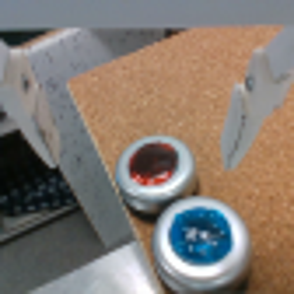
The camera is 27.5 centimetres above the table.
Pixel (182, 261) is 4.3 centimetres above the table.
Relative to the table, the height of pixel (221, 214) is 4.5 centimetres.
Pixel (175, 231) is 4.5 centimetres above the table.
